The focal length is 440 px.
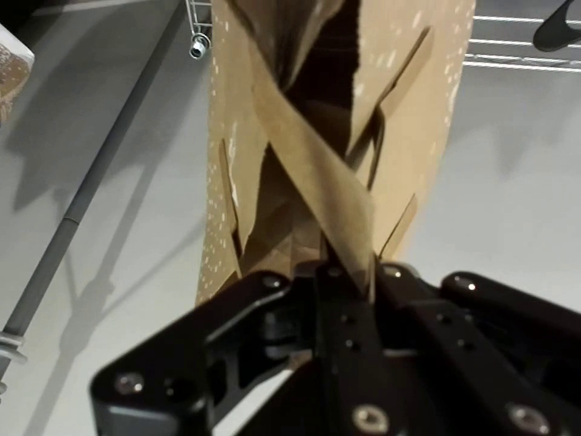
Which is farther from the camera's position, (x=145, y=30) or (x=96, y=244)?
(x=145, y=30)

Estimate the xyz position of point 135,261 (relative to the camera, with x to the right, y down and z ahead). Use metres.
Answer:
(-0.299, 0.084, 0.839)

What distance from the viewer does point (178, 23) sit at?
1.148 meters

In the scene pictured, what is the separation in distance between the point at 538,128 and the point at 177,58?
92.7cm

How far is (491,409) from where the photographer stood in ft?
0.242

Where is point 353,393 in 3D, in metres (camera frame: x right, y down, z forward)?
(0.011, 0.030, 0.075)

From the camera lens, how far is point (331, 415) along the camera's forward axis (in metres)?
0.072

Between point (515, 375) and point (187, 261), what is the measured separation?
0.775m

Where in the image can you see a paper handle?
(319, 182)

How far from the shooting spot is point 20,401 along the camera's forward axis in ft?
2.315

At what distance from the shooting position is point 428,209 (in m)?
0.801

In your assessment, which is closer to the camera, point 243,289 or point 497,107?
point 243,289

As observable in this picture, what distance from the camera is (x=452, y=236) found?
0.761 metres

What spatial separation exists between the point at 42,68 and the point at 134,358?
62.78 inches

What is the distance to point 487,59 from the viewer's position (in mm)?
1011

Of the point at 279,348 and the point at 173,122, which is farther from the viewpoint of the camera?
the point at 173,122

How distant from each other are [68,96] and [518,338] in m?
1.404

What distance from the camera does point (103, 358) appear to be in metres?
0.727
